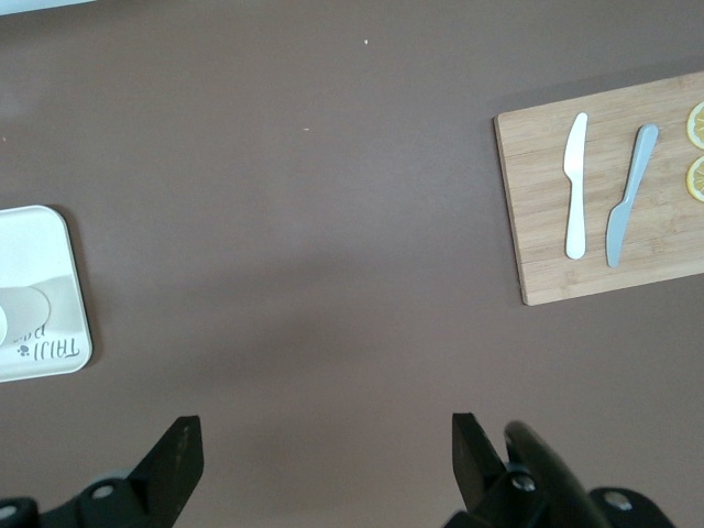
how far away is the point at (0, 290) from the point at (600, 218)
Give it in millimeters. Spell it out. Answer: Seven hundred twenty-five millimetres
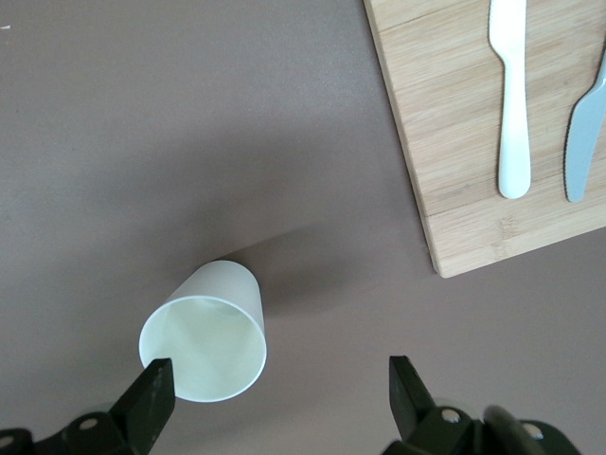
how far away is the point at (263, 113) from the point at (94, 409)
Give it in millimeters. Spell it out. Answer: Two hundred ninety-five millimetres
